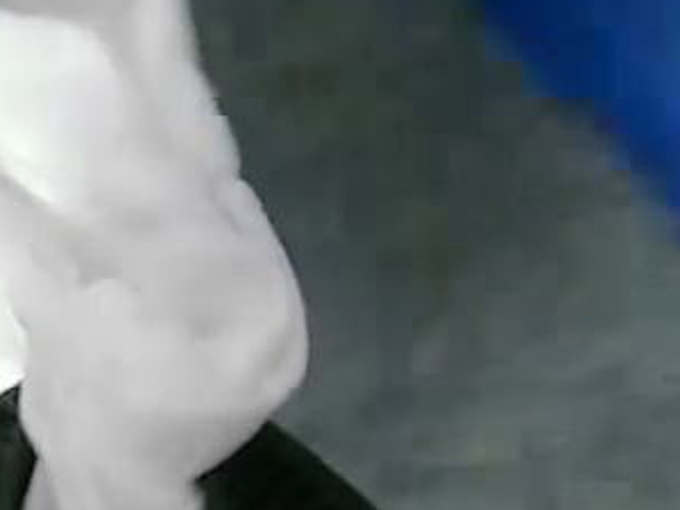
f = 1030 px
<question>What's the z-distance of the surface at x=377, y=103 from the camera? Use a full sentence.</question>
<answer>Measured from the camera, the surface at x=377, y=103 is 0.178m away.</answer>
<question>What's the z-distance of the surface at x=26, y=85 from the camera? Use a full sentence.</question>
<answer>Measured from the camera, the surface at x=26, y=85 is 0.125m away.</answer>
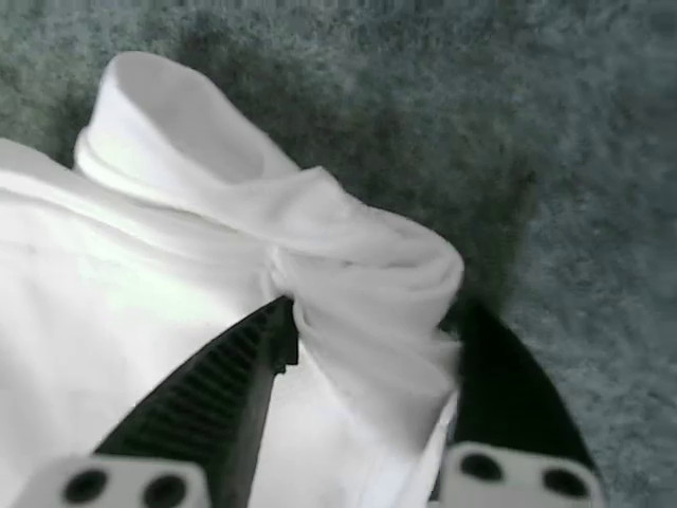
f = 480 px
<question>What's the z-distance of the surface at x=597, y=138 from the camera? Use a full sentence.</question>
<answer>Measured from the camera, the surface at x=597, y=138 is 0.088m away.</answer>
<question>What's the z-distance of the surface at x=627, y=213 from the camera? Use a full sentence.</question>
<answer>Measured from the camera, the surface at x=627, y=213 is 0.091m away.</answer>
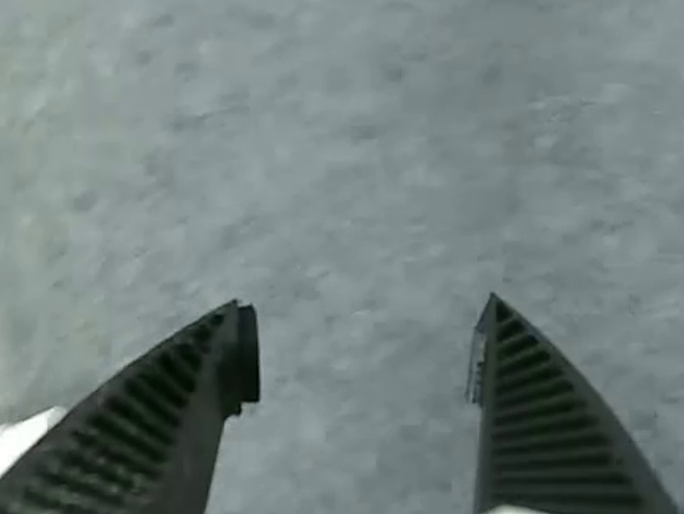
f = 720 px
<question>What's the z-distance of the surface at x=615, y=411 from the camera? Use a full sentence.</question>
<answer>Measured from the camera, the surface at x=615, y=411 is 0.283m away.</answer>
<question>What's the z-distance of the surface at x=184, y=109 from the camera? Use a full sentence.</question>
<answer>Measured from the camera, the surface at x=184, y=109 is 0.296m away.</answer>
